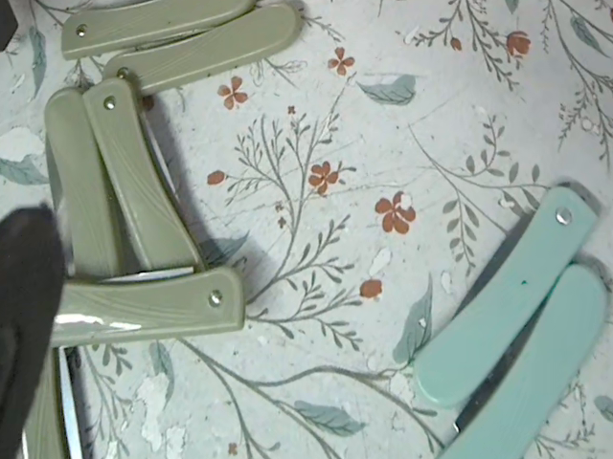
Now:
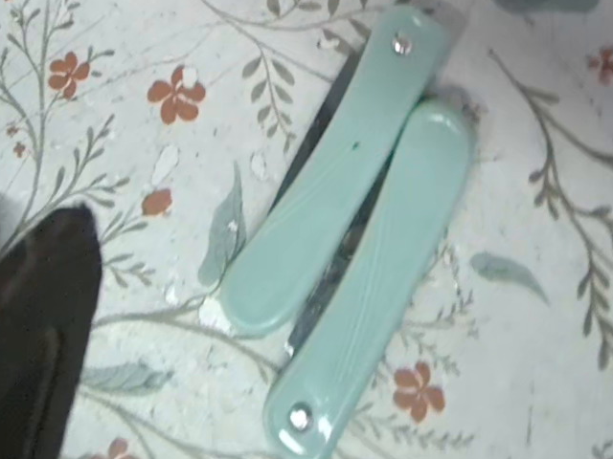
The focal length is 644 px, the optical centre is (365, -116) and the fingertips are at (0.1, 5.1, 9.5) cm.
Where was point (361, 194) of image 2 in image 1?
[521, 323]
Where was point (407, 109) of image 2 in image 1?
[562, 266]
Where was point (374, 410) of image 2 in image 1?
out of view
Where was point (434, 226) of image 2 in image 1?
[571, 363]
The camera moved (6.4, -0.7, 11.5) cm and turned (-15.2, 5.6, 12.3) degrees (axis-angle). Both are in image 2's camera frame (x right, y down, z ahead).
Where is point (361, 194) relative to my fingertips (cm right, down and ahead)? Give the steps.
Match in image 1: (521, 323)
Lens distortion: small
Without the rotation = (521, 323) rotated by (15.2, -5.6, -12.3) degrees = (502, 72)
Disparity in x = 502 - 361 = 141 px
Pixels from centre = 502 - 365 = 137 px
Depth = (focal length * move right - pixels from centre * move ahead) / disparity = (644 * 6.4 - 137 * 11.5) / 141 = (4121.6 - 1575.5) / 141 = 2546.1 / 141 = 18.1 cm
Right of the camera ~ -0.1 cm
Down from the camera ~ 8.1 cm
From the fingertips = (right, down, depth) - fingertips = (-0.1, 8.1, 18.1) - (0.1, 5.1, 9.5) = (-0.2, 3.0, 8.6) cm
Between the fingers? no
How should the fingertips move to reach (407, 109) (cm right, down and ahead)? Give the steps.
Match in image 1: (562, 266)
Lens distortion: small
Without the rotation = (562, 266) rotated by (15.2, -5.6, -12.3) degrees = (529, 20)
Disparity in x = 529 - 407 = 122 px
Pixels from centre = 529 - 365 = 164 px
Depth = (focal length * move right - pixels from centre * move ahead) / disparity = (644 * 6.4 - 164 * 11.5) / 122 = (4121.6 - 1886) / 122 = 2235.6 / 122 = 18.3 cm
Right of the camera ~ 1.2 cm
Down from the camera ~ 6.0 cm
From the fingertips = (right, down, depth) - fingertips = (1.2, 6.0, 18.3) - (0.1, 5.1, 9.5) = (1.1, 0.9, 8.8) cm
Between the fingers? no
